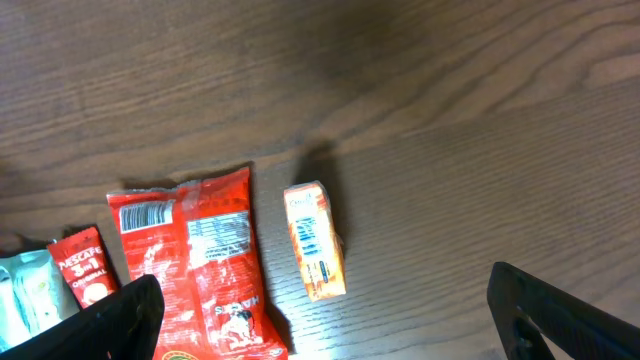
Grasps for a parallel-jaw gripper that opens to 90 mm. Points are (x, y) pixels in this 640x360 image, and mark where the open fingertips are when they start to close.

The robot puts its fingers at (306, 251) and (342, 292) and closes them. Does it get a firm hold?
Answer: No

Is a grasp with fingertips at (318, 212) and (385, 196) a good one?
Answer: No

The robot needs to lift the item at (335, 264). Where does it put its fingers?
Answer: [[282, 242], [350, 228]]

